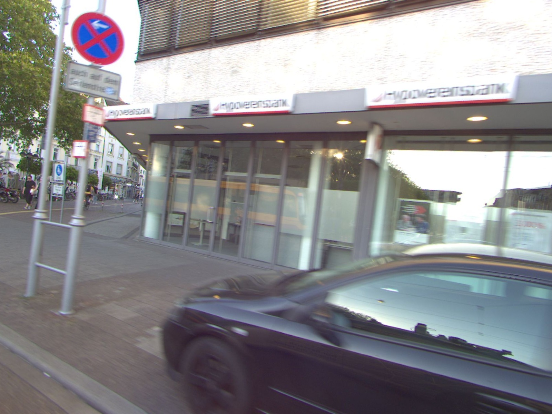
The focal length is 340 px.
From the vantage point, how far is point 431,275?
185cm

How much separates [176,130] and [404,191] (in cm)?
593

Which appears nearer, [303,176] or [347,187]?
[347,187]

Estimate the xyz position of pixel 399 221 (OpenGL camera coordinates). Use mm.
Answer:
(2475, -286, -6965)

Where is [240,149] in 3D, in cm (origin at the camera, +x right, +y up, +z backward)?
(-108, 167, -1022)

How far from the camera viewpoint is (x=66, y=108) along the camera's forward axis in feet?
66.4

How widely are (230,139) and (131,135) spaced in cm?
355

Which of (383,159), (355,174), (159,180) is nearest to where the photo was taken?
(383,159)

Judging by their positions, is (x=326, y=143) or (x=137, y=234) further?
(x=137, y=234)

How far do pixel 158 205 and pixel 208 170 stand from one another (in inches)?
236

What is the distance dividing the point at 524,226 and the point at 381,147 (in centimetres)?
271

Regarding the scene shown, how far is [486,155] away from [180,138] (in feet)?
24.2

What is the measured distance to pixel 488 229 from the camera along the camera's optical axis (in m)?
6.25

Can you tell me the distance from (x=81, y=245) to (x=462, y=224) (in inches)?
238

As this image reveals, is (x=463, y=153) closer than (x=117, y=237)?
Yes

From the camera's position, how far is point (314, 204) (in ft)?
24.3

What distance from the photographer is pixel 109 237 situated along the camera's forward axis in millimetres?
10320

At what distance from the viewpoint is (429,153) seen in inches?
314

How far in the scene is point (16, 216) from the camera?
1339 centimetres

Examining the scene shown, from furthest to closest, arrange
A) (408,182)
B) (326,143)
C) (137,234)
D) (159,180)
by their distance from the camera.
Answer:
(137,234) → (159,180) → (408,182) → (326,143)

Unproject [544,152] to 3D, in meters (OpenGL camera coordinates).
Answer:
(5.15, 1.00, -6.82)

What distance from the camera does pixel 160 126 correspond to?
819 cm

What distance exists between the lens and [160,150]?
9950 mm
